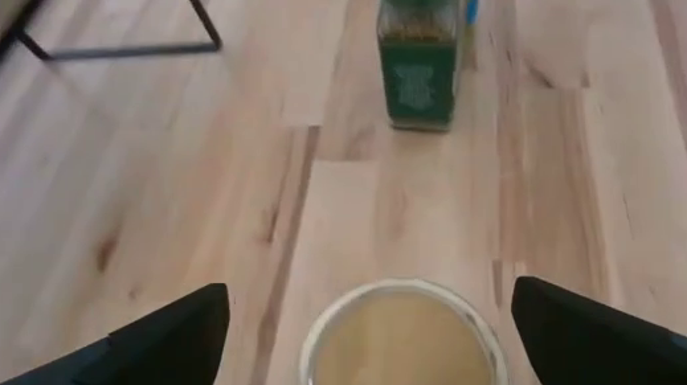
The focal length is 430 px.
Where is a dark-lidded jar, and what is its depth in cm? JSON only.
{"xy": [422, 17], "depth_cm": 20.9}
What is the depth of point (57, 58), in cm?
41.9
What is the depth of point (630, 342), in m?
0.070
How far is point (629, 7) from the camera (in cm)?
30.2
